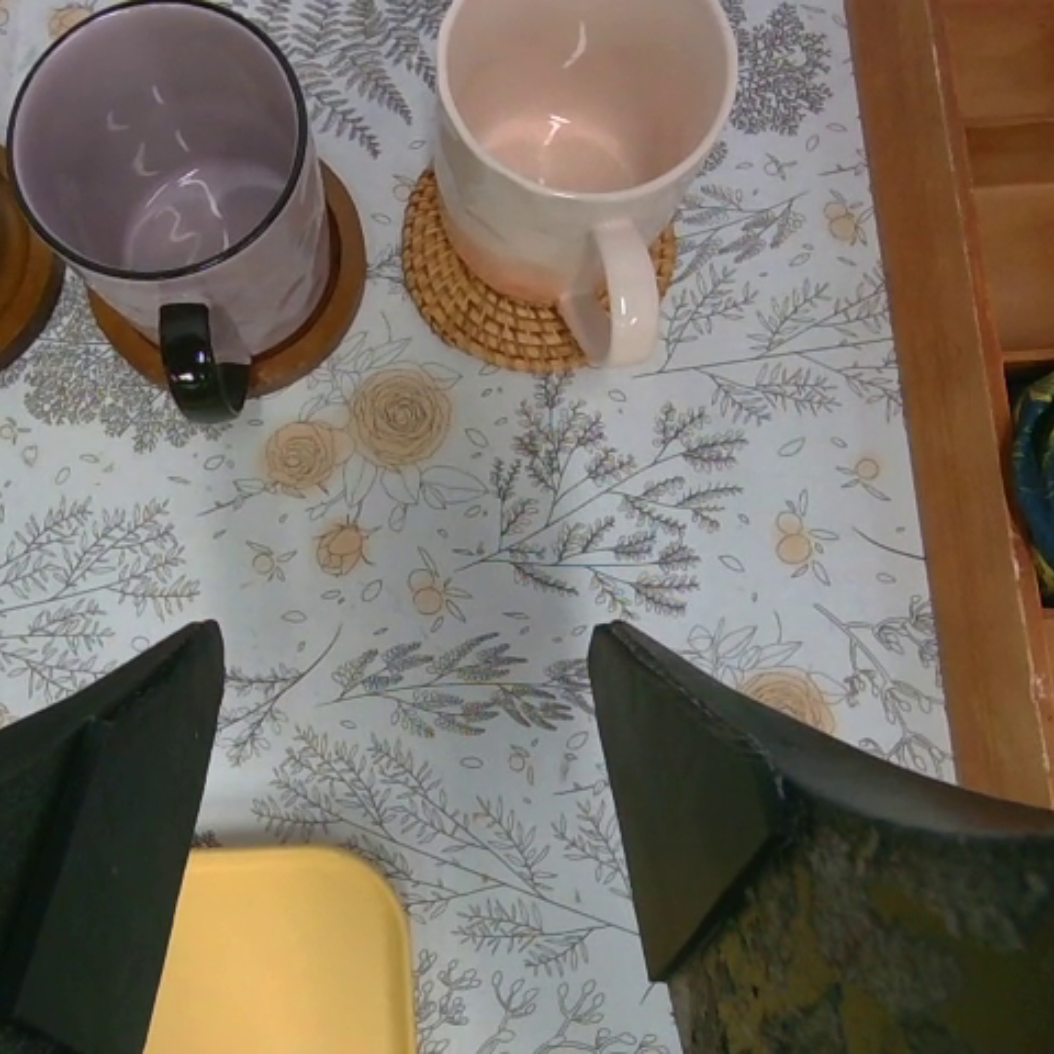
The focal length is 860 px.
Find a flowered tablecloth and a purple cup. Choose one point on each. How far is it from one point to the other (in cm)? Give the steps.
Flowered tablecloth: at (427, 569), depth ≈ 32.5 cm
Purple cup: at (154, 176), depth ≈ 31.1 cm
Offset across the image ≈ 17.4 cm
Depth offset = 32.5 − 31.1 = 1.4 cm
Total distance = √(offset across the image² + depth offset²) = √(17.4² + 1.4²) = 17.5 cm
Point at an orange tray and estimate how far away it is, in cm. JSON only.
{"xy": [918, 330], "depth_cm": 31.5}
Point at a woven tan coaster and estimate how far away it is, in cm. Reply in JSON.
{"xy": [468, 299], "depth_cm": 33.1}
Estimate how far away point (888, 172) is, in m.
0.329
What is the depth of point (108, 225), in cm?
29.9
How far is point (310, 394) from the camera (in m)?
0.335
